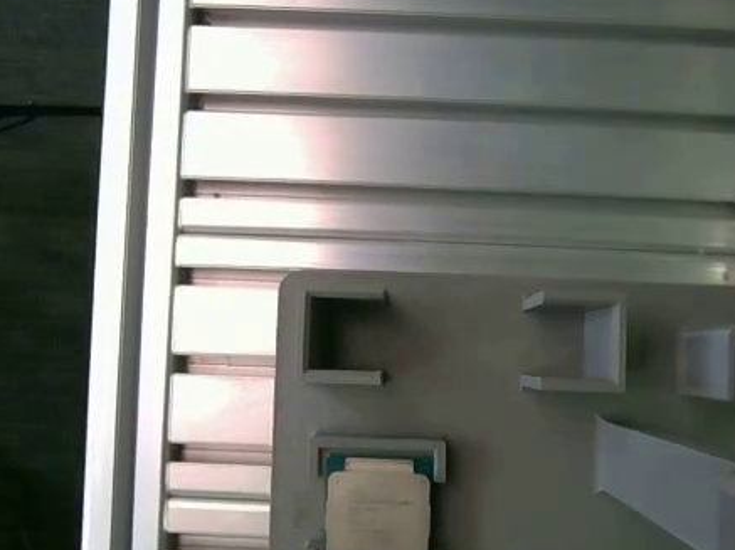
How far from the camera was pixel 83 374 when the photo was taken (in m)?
1.172

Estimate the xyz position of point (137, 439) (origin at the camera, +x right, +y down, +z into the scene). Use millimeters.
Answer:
(-104, 75, 300)

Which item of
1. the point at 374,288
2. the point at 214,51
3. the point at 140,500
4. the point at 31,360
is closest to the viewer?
the point at 374,288

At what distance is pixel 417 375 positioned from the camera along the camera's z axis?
29.0 cm

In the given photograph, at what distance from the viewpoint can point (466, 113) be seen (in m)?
0.311

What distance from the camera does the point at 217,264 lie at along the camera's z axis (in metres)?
0.308

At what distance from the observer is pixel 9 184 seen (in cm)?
122.2

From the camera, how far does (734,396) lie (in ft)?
0.806

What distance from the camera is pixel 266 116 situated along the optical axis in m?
0.313

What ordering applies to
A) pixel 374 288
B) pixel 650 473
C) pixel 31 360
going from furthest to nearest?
pixel 31 360, pixel 374 288, pixel 650 473

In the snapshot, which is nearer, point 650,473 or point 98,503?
point 650,473

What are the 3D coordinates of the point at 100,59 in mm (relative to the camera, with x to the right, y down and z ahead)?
(-475, -381, 1234)

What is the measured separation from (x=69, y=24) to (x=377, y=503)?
123.7 centimetres

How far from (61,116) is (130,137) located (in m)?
1.037

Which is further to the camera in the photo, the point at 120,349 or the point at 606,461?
the point at 120,349

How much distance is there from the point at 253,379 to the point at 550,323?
5.31 inches

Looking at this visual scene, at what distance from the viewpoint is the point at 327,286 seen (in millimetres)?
263

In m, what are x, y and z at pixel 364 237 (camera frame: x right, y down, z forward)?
(-0.001, -0.016, 0.307)

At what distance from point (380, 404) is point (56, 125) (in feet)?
3.738

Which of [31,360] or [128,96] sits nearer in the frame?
[128,96]

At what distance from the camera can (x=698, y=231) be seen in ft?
0.981

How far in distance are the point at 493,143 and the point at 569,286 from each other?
7.3 cm

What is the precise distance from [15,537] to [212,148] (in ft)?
3.654
